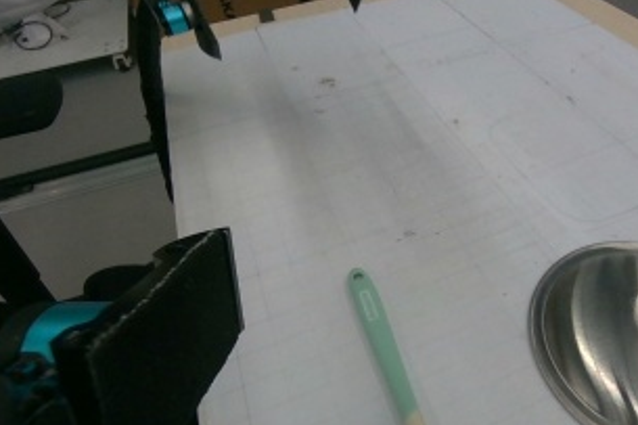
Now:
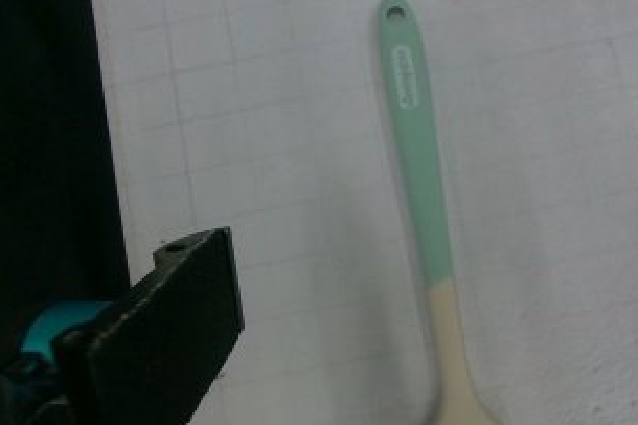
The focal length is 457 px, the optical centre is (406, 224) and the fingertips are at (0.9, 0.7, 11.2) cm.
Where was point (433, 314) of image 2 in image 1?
out of view
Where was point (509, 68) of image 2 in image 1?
[425, 290]
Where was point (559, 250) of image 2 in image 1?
[479, 382]
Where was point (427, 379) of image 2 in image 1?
out of view
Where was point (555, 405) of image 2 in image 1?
out of view
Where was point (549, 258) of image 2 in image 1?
[475, 389]
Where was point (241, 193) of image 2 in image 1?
[278, 392]
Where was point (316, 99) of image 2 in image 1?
[319, 328]
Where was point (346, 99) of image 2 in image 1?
[336, 324]
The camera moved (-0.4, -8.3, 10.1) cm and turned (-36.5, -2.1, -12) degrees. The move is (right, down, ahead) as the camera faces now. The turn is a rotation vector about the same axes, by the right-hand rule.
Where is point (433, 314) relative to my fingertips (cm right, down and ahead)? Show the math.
Same point in image 1: out of view, so can't triangulate
Depth ≈ 16.3 cm
Right of the camera = (x − centre x) × depth / focal length = (433 − 406) × 16.3 / 457 = 1.0 cm
Down from the camera = (y − centre y) × depth / focal length = (314 − 224) × 16.3 / 457 = 3.2 cm
Offset = (right, down, depth) − fingertips = (1.0, 3.2, 16.3) − (0.9, 0.7, 11.2) = (0.1, 2.5, 5.1) cm
Would closing now pinch that exact spot? no
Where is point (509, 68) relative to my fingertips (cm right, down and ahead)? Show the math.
Same point in image 1: (425, 290)
Lens distortion: small
With the camera's turn undone = (425, 290) rotated by (36.5, 2.1, 12) degrees = (464, -14)
Parallax in y = -14 − 68 = -82 px
Pixels from centre = -14 − 224 = -238 px
Depth = (focal length × move down − pixels from centre × move ahead) / parallax = (457 × (-8.3) − (-238) × 10.1) / (-82) = (-3793.1 − (-2403.8)) / (-82) = -1389.3 / (-82) = 16.9 cm
Right of the camera = (x − centre x) × depth / focal length = (509 − 406) × 16.9 / 457 = 3.8 cm
Down from the camera = (y − centre y) × depth / focal length = (68 − 224) × 16.9 / 457 = -5.8 cm
Offset = (right, down, depth) − fingertips = (3.8, -5.8, 16.9) − (0.9, 0.7, 11.2) = (2.9, -6.5, 5.7) cm
Would closing now pinch that exact spot? no
